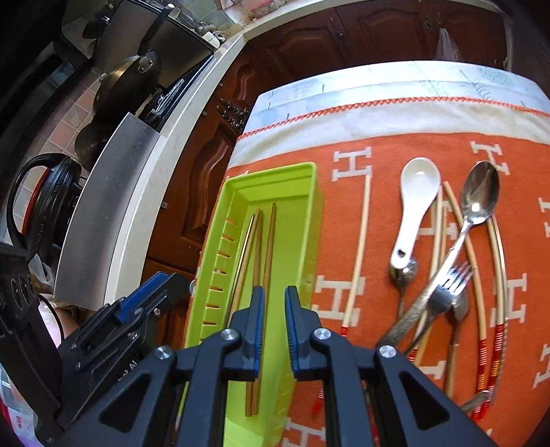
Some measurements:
How far does the white spoon at pixel (413, 212) lie from the point of view of this shot?
1. 2 cm 2. 4 cm 3. 16 cm 4. 8 cm

3.

Estimate how far from the lens the single pale chopstick at pixel (360, 248) is.
1. 61 cm 2. 18 cm 3. 111 cm 4. 33 cm

2.

In three-dimensional space, how far apart are the surface at (290, 52) and the white spoon at pixel (413, 212)?
1. 79 cm 2. 40 cm

1.

For this image, is the surface at (400, 273) less than 30 cm away from the camera?
1. Yes 2. No

1.

Distance of the surface at (240, 353) from the lens?
1. 7 cm 2. 15 cm 3. 34 cm

1.

What is the distance between the camera and the surface at (290, 52)?
1. 38 cm 2. 62 cm

2.

The surface at (331, 359) and the surface at (405, 168): which one is nearer to the camera?
1. the surface at (405, 168) 2. the surface at (331, 359)

2.

